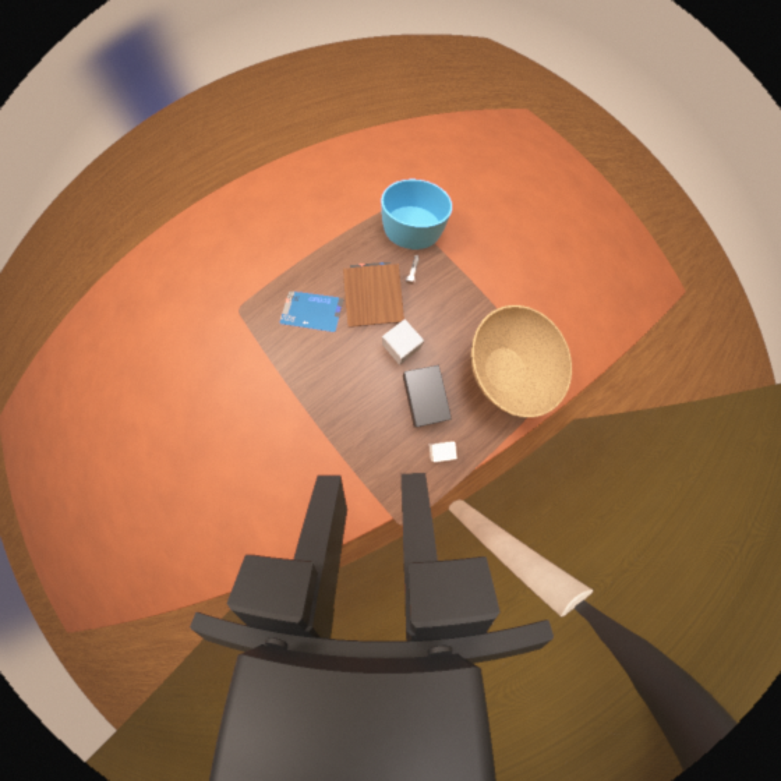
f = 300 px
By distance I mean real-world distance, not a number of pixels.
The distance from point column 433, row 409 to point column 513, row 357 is 0.151 m.
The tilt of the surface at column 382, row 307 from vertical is 74°.
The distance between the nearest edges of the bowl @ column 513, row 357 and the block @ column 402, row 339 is 0.061 m.
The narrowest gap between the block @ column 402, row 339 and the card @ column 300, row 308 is 0.069 m.
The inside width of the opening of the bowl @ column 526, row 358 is 0.139 m.
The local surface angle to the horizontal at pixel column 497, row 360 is 1°.
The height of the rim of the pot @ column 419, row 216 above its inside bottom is 0.060 m.
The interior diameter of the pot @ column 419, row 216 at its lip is 0.100 m.
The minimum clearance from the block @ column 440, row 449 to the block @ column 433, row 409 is 0.026 m.
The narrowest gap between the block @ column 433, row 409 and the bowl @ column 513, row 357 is 0.040 m.
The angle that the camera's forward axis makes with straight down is 9°.
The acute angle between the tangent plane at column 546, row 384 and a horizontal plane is 56°.
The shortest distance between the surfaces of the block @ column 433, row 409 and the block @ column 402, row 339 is 0.015 m.
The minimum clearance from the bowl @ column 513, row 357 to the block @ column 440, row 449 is 0.068 m.
